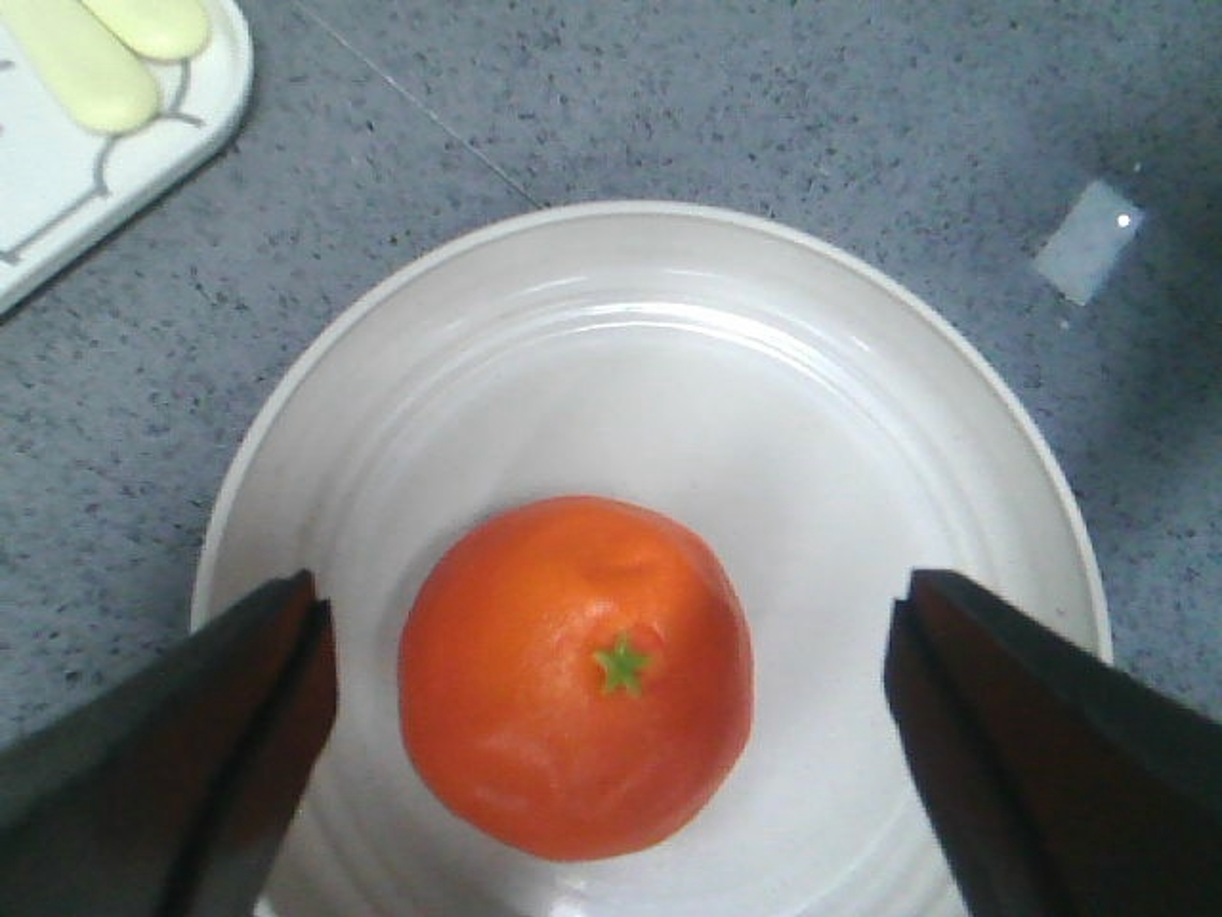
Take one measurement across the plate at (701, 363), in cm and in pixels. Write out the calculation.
Real size ≈ 19.8 cm
Edges: (203, 559), (1093, 559)
Size in pixels = 1093 − 203 = 890 px
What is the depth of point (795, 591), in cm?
23.3
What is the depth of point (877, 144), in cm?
28.1
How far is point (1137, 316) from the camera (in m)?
0.275
